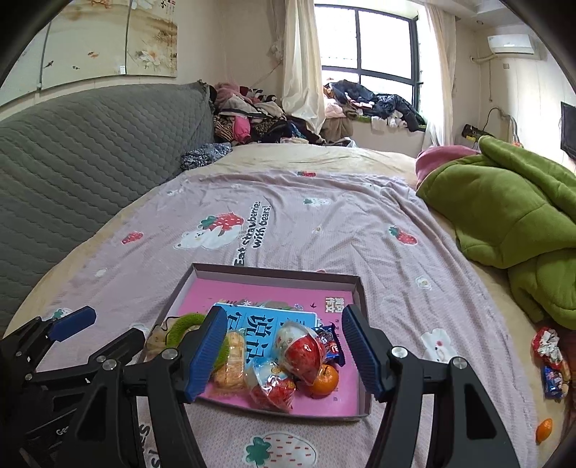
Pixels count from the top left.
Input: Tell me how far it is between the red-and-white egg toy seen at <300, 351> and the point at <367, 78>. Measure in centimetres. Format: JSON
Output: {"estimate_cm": 344.5}
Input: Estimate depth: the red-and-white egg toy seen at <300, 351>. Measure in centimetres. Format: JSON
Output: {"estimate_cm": 20.5}
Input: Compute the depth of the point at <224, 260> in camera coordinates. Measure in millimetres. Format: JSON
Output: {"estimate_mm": 433}
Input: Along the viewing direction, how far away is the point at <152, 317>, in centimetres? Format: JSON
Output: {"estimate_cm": 31.2}
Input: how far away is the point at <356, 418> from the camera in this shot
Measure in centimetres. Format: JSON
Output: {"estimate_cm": 17.9}
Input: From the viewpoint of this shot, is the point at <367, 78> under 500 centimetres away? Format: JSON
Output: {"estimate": true}
